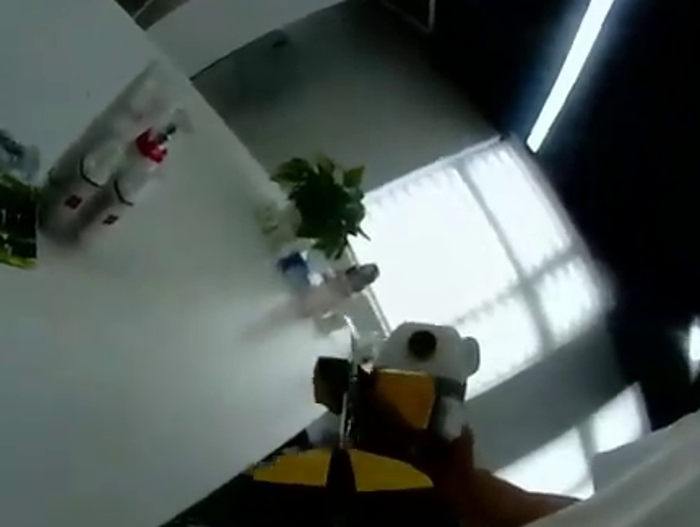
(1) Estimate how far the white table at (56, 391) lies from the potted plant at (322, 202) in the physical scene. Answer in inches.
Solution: roughly 39.2 in
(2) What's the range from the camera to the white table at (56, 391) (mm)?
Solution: It's about 182 mm away.
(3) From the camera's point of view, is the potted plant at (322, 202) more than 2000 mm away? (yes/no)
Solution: no
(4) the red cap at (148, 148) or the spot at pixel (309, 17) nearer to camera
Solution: It's the red cap at (148, 148).
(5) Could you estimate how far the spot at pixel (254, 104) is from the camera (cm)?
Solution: About 284.3 cm.
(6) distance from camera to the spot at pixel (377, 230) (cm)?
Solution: The depth is 252.0 cm.
